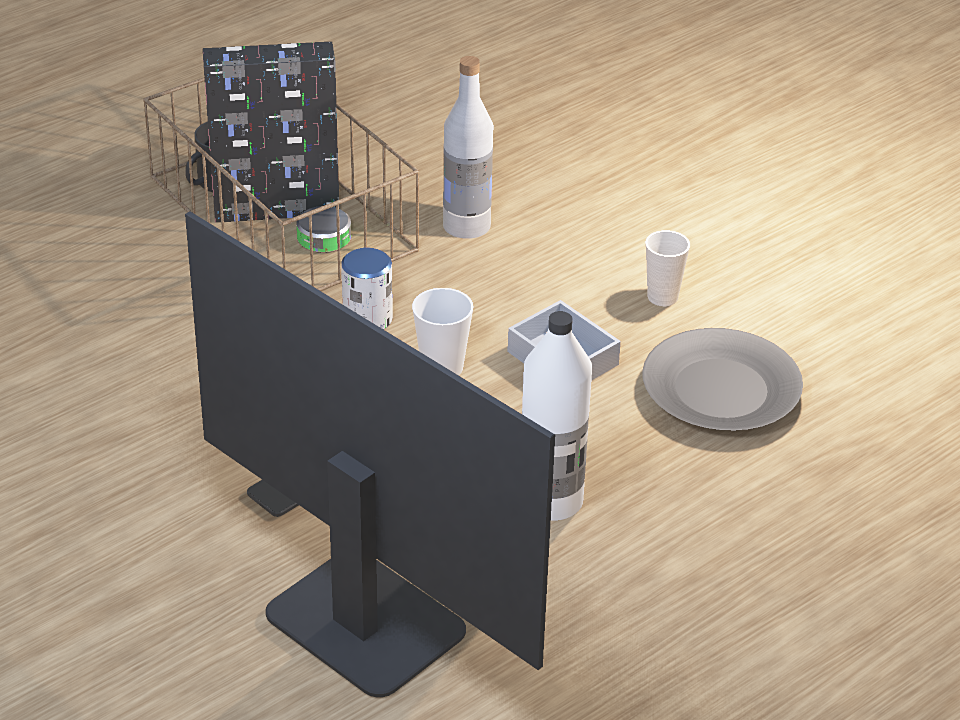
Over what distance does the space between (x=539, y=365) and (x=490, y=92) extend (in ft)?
3.544

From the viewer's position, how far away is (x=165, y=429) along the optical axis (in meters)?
2.998

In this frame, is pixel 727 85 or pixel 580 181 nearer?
pixel 580 181

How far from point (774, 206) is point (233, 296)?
118.6cm

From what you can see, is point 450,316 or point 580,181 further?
point 580,181

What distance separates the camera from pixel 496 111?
11.975 feet

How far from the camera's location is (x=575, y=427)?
277.4cm

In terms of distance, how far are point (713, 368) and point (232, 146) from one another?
0.819 m

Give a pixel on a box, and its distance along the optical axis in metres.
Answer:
(272, 127), 3.285 metres

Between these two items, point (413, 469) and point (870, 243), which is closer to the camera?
point (413, 469)

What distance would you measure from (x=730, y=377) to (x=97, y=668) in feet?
3.341

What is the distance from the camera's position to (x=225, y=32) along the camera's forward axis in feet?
12.585

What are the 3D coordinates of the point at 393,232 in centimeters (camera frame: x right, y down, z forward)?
(-13.7, -20.1, 337.2)

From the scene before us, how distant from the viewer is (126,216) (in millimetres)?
3392

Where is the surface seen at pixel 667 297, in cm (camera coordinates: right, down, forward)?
(28.3, -9.4, 322.5)

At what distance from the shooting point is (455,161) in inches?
129.01

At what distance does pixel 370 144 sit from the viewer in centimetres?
356.4

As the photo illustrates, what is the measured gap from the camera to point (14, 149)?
353.3 centimetres
